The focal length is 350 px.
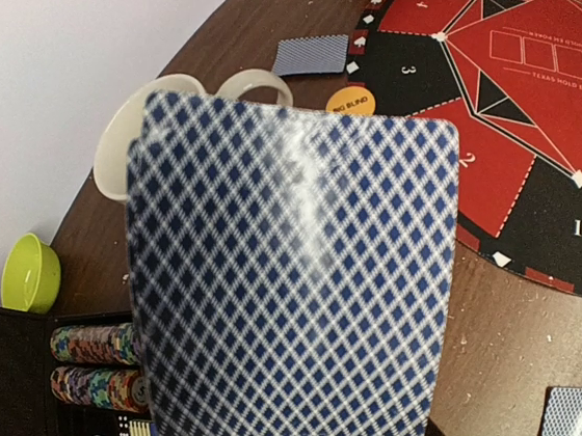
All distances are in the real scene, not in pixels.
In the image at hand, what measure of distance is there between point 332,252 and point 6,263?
0.50 m

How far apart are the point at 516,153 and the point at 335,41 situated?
229mm

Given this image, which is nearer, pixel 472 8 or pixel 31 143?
pixel 472 8

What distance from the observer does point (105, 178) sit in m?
0.21

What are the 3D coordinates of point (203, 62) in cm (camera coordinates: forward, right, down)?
(43.1, -11.9, -21.0)

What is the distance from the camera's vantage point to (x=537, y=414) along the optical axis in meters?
0.18

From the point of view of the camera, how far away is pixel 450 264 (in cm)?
6.2

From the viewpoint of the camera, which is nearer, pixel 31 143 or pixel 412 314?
pixel 412 314

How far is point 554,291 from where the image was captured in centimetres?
20.8

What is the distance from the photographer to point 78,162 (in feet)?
1.39

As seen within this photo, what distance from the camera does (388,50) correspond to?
33.3 centimetres

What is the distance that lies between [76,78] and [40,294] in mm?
272

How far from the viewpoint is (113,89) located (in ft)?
1.38

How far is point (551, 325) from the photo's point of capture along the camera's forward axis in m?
0.20

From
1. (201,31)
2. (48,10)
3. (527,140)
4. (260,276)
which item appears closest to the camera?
(260,276)

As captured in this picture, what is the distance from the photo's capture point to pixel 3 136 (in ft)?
1.06

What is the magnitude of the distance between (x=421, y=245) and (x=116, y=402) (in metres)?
0.30

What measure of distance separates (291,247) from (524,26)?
41.3cm

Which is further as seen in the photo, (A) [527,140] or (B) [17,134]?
(B) [17,134]

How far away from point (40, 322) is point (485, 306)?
44.2 cm

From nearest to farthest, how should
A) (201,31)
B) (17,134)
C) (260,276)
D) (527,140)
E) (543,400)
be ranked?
1. (260,276)
2. (543,400)
3. (527,140)
4. (17,134)
5. (201,31)

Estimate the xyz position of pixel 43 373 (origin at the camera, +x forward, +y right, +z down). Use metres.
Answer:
(0.295, -0.278, 0.168)

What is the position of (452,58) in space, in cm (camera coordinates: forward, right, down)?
(30.5, 16.2, -16.4)
